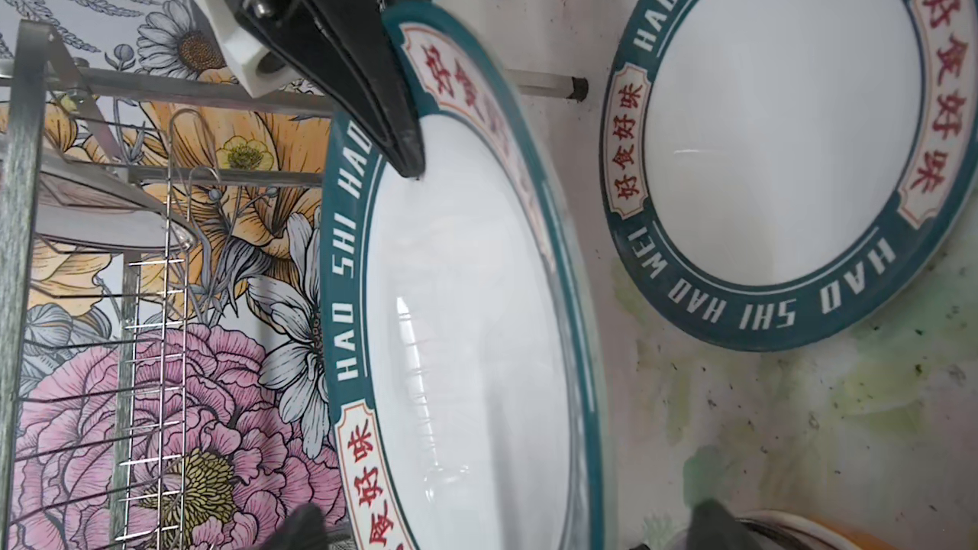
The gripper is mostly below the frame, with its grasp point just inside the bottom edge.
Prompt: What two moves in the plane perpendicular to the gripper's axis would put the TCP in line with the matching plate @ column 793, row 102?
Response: It's 13.5 centimetres to the right and 3.4 centimetres up.

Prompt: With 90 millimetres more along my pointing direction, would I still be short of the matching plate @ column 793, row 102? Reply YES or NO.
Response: YES.

